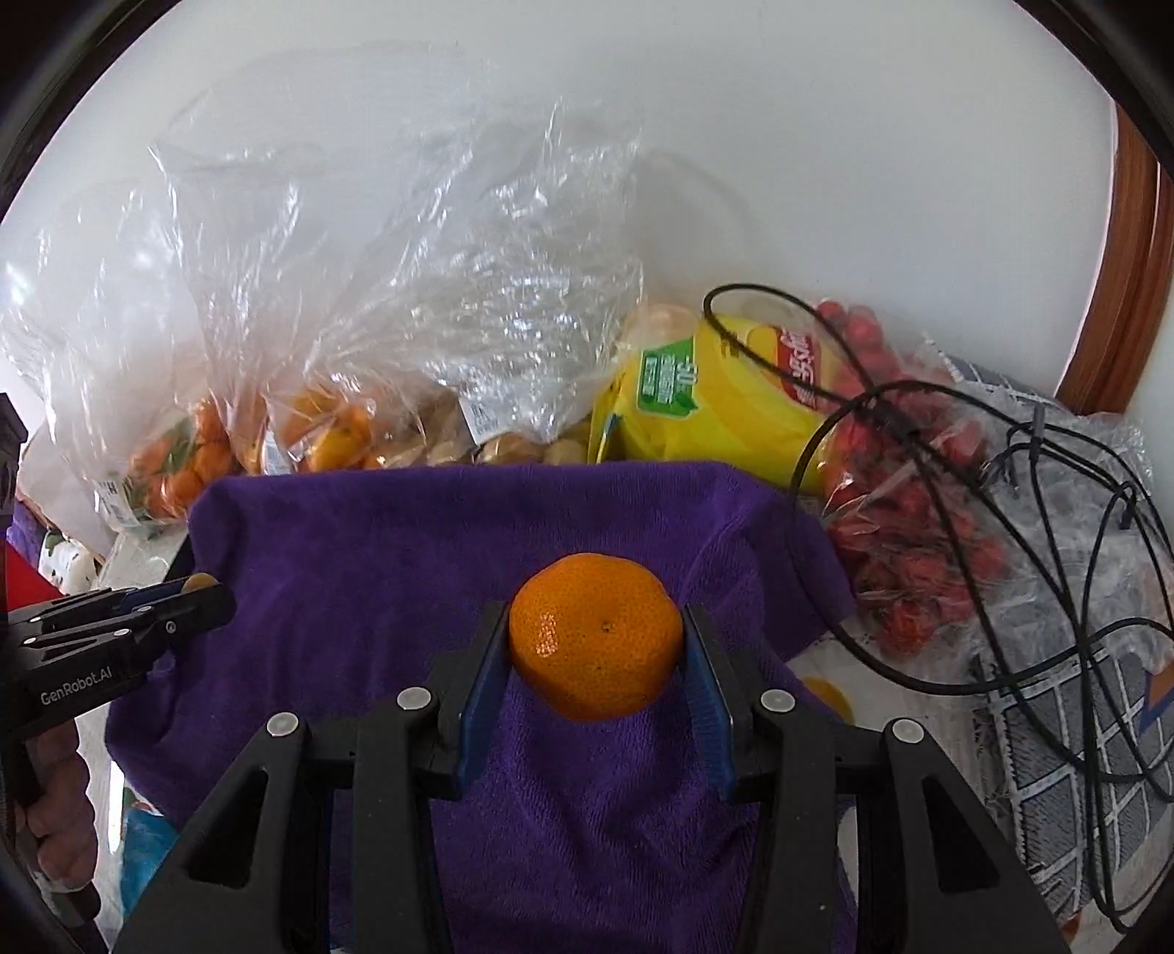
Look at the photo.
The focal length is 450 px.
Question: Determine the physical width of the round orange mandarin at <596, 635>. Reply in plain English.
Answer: Somewhere near 4.0 centimeters.

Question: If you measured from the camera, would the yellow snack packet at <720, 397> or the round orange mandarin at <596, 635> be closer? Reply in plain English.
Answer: The round orange mandarin sits closer.

